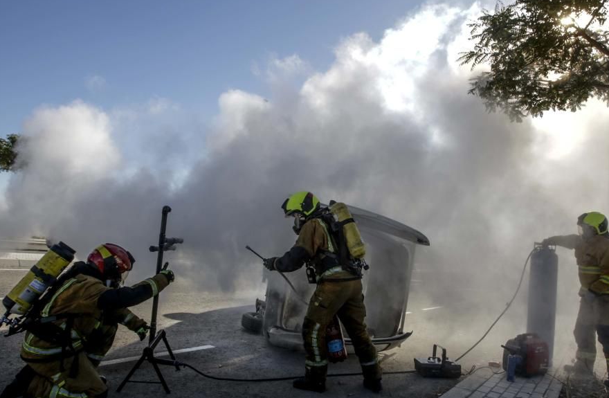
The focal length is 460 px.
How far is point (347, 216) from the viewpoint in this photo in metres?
4.51

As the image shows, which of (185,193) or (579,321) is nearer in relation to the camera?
(579,321)

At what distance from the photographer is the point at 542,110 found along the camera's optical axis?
6.27 metres

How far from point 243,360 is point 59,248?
8.18 feet

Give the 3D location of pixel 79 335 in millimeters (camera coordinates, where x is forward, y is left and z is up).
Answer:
(3474, 1694, -1029)

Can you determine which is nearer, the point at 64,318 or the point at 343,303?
the point at 64,318

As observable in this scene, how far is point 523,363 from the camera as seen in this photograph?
16.4ft

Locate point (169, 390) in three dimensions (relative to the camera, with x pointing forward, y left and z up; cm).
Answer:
(394, 116, -164)

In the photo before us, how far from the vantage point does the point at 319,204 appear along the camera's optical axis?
4718 millimetres

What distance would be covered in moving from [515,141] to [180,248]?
805cm

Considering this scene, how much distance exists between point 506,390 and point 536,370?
0.79 metres

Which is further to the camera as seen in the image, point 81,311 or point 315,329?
point 315,329

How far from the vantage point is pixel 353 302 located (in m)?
4.48

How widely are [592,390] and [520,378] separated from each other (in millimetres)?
721

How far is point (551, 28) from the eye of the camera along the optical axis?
5.37 metres

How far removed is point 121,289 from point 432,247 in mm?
8388

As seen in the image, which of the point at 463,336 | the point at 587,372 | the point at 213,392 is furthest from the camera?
the point at 463,336

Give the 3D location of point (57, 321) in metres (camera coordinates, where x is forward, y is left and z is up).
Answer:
(3.38, 1.81, -0.90)

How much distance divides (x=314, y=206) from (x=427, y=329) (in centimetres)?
435

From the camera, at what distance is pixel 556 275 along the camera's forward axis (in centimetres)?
597

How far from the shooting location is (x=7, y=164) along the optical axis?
18.4 metres

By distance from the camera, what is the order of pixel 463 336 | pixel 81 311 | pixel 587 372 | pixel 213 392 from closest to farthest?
1. pixel 81 311
2. pixel 213 392
3. pixel 587 372
4. pixel 463 336

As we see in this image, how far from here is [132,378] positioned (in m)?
4.22
